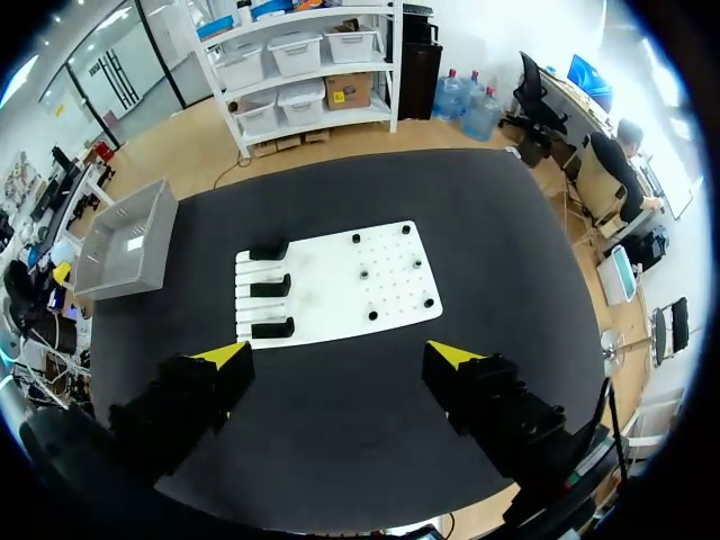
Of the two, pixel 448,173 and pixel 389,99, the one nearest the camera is pixel 448,173.
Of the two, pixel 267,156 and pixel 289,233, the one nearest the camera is pixel 289,233.
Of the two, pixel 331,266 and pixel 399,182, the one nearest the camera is pixel 331,266.
